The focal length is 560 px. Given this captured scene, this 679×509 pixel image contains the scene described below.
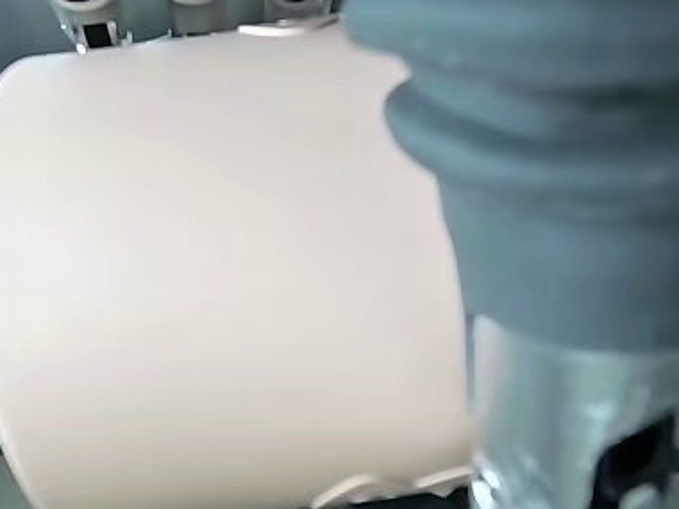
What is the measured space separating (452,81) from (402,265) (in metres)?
0.03

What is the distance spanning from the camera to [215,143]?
7.7cm

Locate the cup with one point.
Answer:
[204,306]

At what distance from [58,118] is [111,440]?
1.86 inches

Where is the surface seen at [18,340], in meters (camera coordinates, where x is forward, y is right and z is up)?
(0.070, -0.042, -0.011)

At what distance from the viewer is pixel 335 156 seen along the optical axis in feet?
0.25

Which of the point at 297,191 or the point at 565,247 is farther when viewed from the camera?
the point at 297,191

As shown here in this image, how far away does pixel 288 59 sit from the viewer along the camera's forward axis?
86 mm

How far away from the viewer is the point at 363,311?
0.247 feet

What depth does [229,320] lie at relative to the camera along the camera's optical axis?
7.3 centimetres

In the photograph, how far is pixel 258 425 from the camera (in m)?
0.08

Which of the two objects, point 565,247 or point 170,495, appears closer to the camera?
point 565,247

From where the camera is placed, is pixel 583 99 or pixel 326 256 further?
pixel 326 256

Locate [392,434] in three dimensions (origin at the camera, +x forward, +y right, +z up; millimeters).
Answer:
(81, 7, -25)

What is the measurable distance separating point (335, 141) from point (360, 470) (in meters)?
0.05

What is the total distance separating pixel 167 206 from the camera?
0.07 m

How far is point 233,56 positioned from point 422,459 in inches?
2.69

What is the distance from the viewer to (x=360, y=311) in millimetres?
75
